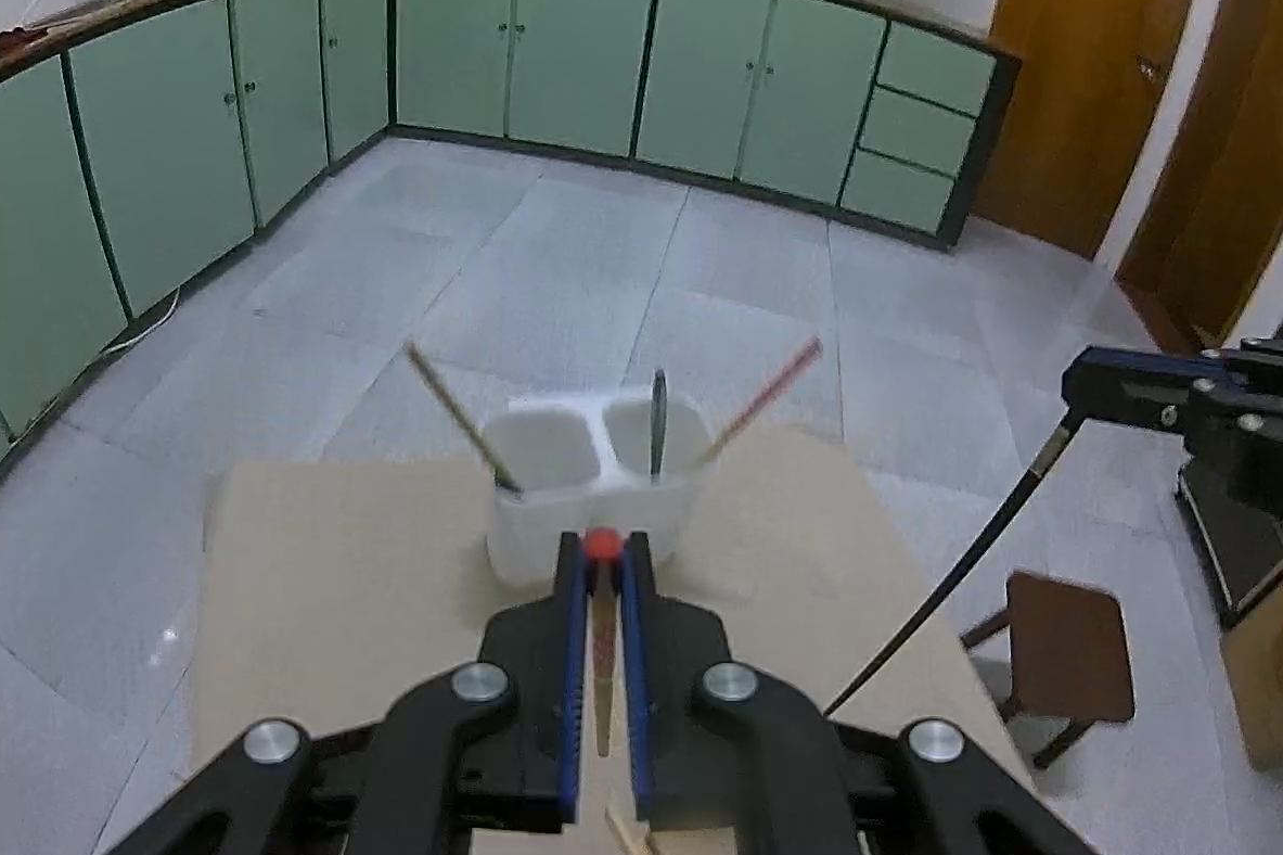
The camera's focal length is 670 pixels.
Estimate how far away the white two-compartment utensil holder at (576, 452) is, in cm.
42.0
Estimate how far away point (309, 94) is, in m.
1.73
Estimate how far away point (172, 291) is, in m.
1.43
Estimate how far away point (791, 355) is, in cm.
157.6
